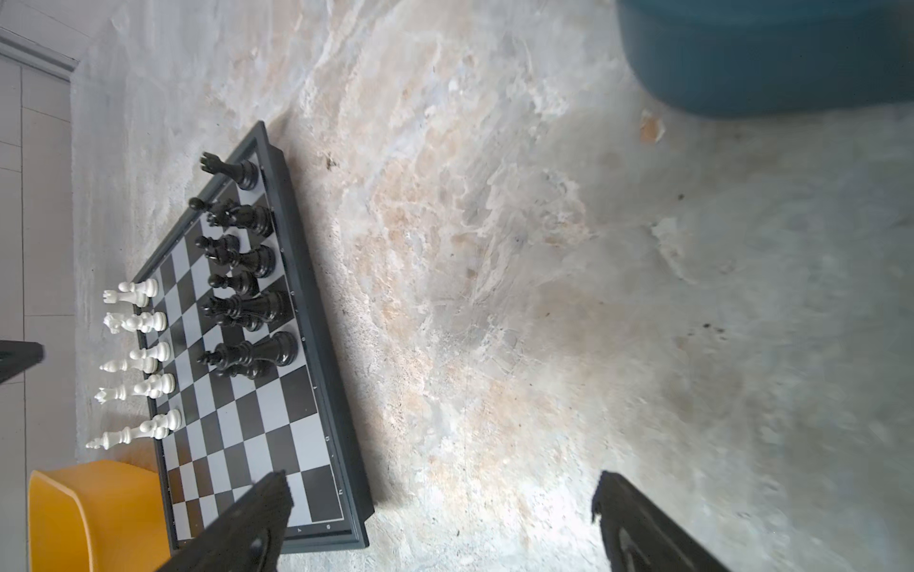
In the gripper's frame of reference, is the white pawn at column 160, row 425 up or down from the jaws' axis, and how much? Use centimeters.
12.8 cm down.
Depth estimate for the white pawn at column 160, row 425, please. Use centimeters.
Approx. 28.7 cm.
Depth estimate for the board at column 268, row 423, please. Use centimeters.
Approx. 20.7 cm.
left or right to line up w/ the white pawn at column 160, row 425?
Left.
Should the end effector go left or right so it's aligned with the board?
Left.
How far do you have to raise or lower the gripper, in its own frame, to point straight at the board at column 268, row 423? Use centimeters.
6.8 cm down.
